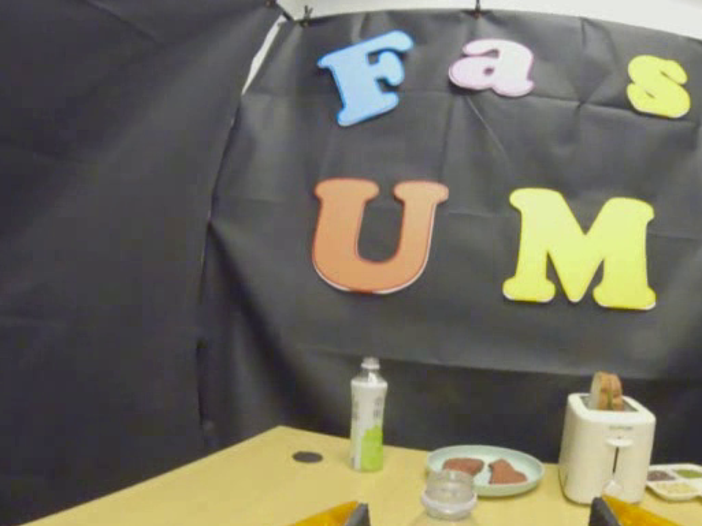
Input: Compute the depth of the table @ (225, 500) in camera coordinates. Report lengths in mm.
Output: About 481 millimeters
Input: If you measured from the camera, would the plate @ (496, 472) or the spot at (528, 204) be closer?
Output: The plate @ (496, 472)
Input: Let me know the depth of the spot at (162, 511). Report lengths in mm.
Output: About 417 millimeters
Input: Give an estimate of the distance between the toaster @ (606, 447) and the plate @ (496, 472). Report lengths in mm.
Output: About 202 millimeters
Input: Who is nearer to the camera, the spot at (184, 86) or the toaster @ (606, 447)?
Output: The toaster @ (606, 447)
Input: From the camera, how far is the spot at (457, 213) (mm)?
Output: About 979 millimeters
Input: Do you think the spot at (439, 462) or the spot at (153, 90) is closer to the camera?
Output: The spot at (439, 462)
